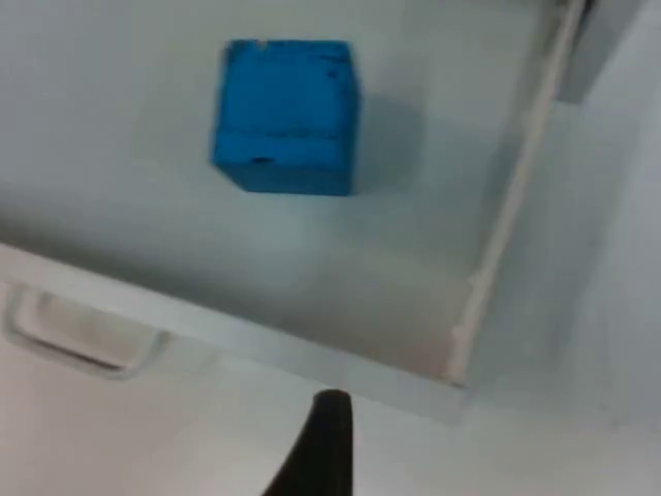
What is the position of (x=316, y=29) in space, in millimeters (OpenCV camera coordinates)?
(-6, -115, 308)

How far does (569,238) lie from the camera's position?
0.28m

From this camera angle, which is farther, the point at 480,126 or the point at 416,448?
the point at 480,126

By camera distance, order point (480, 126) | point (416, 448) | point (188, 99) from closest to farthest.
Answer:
point (416, 448), point (480, 126), point (188, 99)

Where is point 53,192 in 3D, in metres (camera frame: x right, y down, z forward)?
(-0.135, -0.036, 0.311)

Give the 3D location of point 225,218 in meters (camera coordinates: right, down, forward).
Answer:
(-0.049, -0.023, 0.298)

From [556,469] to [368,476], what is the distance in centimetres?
7.6

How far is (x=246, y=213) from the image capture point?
0.30m

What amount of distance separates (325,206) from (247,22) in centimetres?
10.3

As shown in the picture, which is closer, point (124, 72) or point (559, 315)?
point (559, 315)

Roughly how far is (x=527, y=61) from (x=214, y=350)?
0.19m

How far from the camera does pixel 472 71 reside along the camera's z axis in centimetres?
29.5

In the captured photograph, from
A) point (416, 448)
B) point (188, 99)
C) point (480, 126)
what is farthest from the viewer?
point (188, 99)

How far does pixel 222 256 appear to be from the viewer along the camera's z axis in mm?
294

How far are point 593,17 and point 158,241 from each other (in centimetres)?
20.7

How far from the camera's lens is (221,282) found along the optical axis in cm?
29.1

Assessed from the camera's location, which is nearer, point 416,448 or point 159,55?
point 416,448

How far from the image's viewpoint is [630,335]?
0.27 metres

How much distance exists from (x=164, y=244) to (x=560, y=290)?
0.18 metres

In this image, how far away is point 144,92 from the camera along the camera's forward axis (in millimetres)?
320

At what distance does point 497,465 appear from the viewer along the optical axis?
0.26m

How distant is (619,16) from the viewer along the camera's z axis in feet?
0.77

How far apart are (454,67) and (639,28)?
94mm
